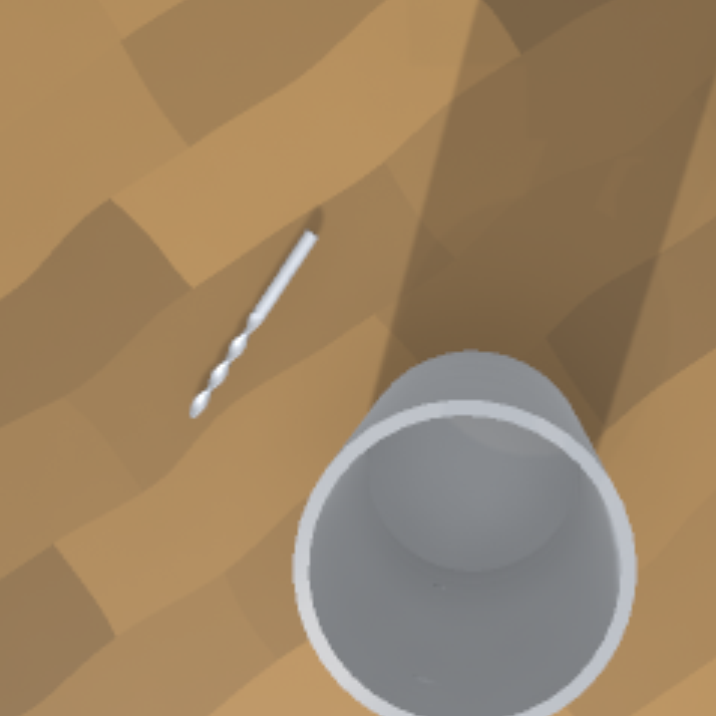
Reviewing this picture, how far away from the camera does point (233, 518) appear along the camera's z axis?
1.156 ft

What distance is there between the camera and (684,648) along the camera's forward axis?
0.341 m

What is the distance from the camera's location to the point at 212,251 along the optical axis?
346mm

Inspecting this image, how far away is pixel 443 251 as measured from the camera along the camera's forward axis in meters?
0.338

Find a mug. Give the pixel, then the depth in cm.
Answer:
(464, 561), 34.2 cm

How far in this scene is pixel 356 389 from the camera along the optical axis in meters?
0.345

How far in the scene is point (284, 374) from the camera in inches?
13.65
